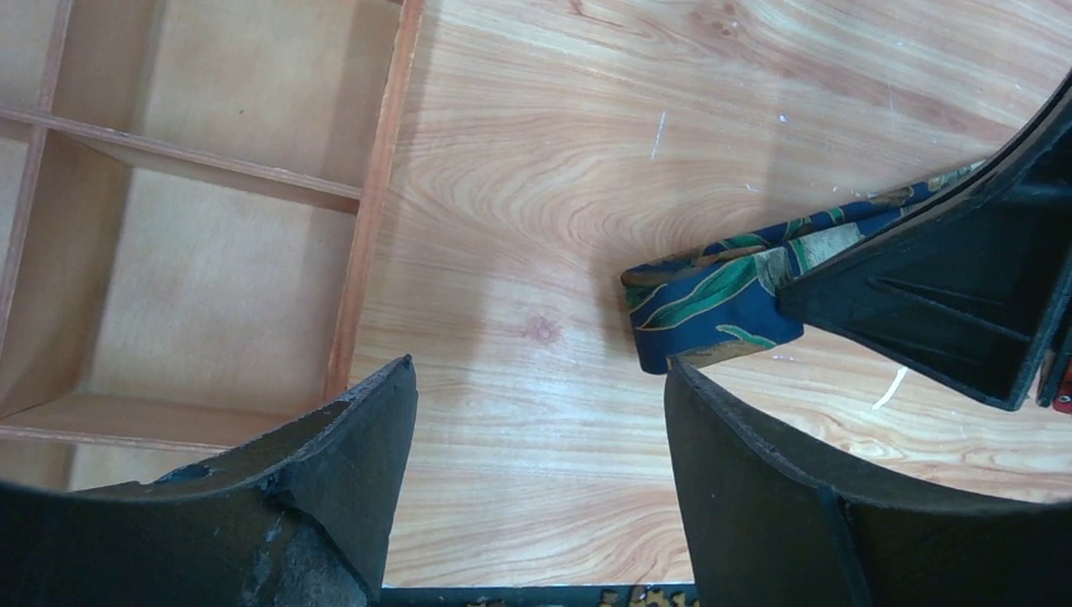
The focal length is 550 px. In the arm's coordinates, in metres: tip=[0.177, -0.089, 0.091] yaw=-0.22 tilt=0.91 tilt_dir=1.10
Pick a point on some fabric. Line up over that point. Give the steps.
Fabric: at (702, 300)
Where the gripper would land: (480, 344)
Error right in the image ≈ 0.079 m
Error up in the image ≈ 0.020 m
Image right, in the arm's axes = (cos(yaw), sin(yaw)) = (cos(-0.22), sin(-0.22)) = (0.976, -0.218)
Image up, in the arm's axes = (-sin(yaw), cos(yaw)) = (0.218, 0.976)
Move = error right × image right + error up × image up = 0.079 × (0.976, -0.218) + 0.020 × (0.218, 0.976) = (0.081, 0.002) m
Goal = tip + move = (0.177, -0.089) + (0.081, 0.002) = (0.258, -0.087) m
Length of the move = √(0.081² + 0.002²) = 0.081 m
Lined up before moving (within 0.02 m)? 0.081 ≥ 0.02, so no
